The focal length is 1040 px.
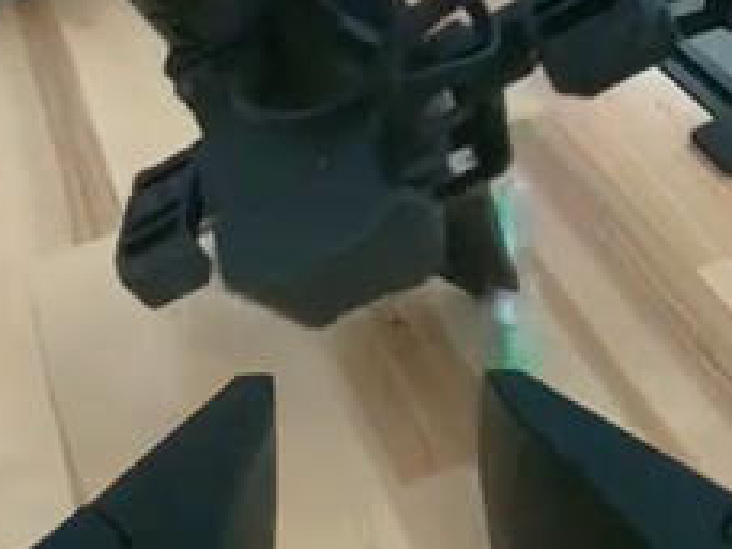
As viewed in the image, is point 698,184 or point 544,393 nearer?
point 544,393

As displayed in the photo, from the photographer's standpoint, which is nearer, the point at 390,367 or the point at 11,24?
the point at 390,367

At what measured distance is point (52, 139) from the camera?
0.454 m

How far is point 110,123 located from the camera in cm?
45.7

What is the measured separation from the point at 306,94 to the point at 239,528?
0.652 ft

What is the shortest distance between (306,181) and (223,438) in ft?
0.555

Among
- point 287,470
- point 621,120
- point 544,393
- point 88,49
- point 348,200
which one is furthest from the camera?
point 88,49

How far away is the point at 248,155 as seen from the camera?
0.265m

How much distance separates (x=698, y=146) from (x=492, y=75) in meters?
0.151

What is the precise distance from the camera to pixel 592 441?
9.0cm

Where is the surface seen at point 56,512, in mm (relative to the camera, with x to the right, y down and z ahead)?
(-97, 74, 322)

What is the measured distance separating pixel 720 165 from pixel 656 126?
34 millimetres

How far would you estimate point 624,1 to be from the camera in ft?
0.855

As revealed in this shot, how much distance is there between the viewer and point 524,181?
1.325 feet

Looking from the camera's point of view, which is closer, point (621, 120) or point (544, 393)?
point (544, 393)

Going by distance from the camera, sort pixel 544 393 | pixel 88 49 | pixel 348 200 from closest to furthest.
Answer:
1. pixel 544 393
2. pixel 348 200
3. pixel 88 49

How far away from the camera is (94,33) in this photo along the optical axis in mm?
510

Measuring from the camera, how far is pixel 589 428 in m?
0.092

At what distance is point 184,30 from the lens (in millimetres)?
261

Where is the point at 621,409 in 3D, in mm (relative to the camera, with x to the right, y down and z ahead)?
(78, 41, 329)

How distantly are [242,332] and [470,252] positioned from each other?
0.281ft

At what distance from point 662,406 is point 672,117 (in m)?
0.143

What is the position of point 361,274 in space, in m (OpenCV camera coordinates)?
(-0.002, 0.000, 0.252)
